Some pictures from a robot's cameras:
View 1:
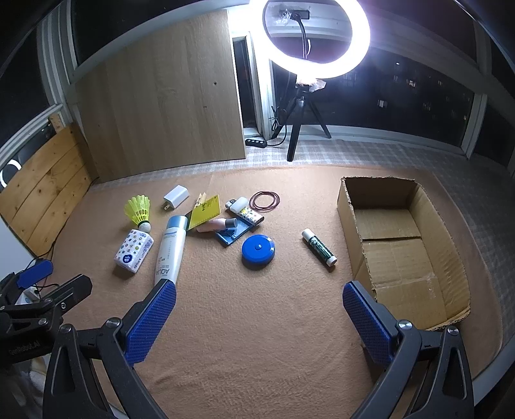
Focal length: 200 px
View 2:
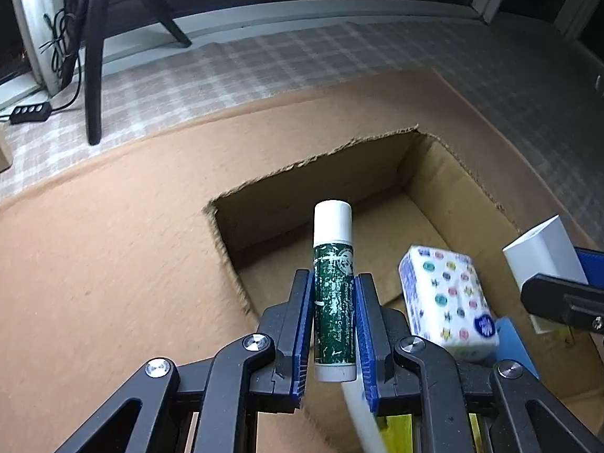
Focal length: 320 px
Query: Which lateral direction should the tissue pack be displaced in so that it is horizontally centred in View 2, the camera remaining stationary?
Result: Left
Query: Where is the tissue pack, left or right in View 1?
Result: Left
